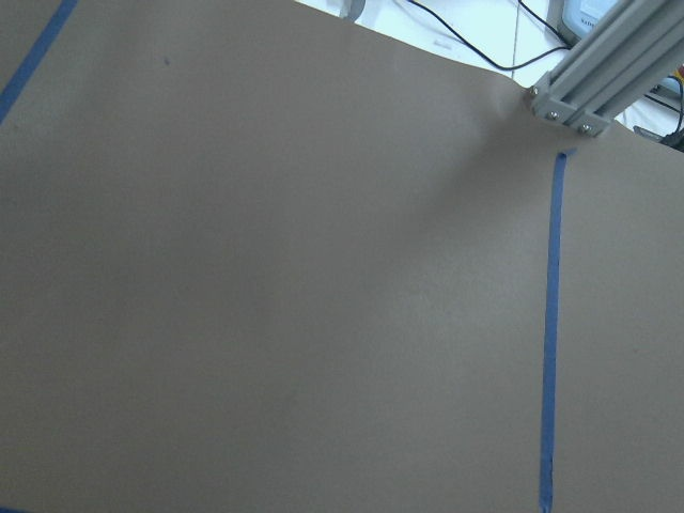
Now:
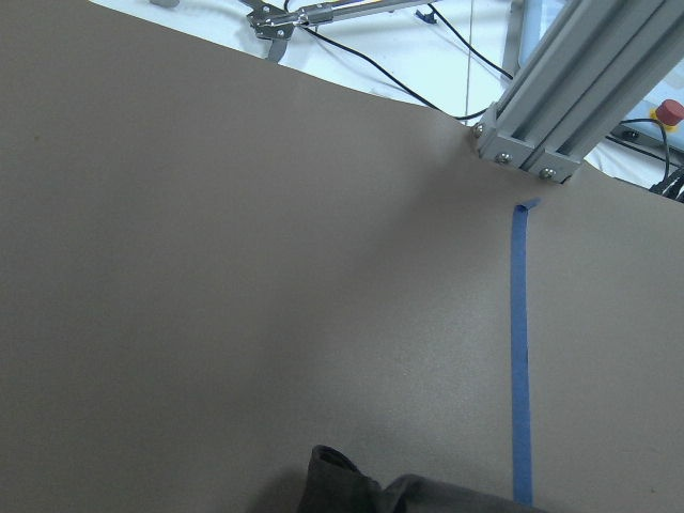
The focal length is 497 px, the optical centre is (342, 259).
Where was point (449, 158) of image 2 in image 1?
[509, 115]
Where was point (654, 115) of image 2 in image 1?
[677, 73]
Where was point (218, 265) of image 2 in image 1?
[349, 194]
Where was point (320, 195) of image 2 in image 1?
[414, 143]
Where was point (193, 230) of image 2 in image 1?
[330, 168]
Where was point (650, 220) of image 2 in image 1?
[660, 168]
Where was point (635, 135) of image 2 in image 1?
[657, 87]
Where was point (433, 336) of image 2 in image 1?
[495, 249]
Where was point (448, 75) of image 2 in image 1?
[499, 27]
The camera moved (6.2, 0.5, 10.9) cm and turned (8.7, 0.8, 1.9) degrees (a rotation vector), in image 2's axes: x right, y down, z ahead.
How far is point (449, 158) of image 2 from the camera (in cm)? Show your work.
Match in image 1: (509, 115)
Lens distortion: small
Corrected for the turn = (509, 115) rotated by (-8.7, -0.8, -1.9) degrees = (493, 189)
Shift in x = 493 - 449 = 44 px
Pixels from centre = 493 - 342 = 151 px
Depth = (focal length * move right - pixels from centre * move ahead) / shift = (497 * 6.2 - 151 * 10.9) / 44 = (3081.4 - 1645.9) / 44 = 1435.5 / 44 = 32.6 cm
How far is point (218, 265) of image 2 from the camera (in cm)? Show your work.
Match in image 1: (349, 194)
Lens distortion: small
Corrected for the turn = (349, 194) rotated by (-8.7, -0.8, -1.9) degrees = (341, 270)
Shift in x = 341 - 218 = 123 px
Pixels from centre = 341 - 342 = -1 px
Depth = (focal length * move right - pixels from centre * move ahead) / shift = (497 * 6.2 - (-1) * 10.9) / 123 = (3081.4 - (-10.9)) / 123 = 3092.3 / 123 = 25.1 cm
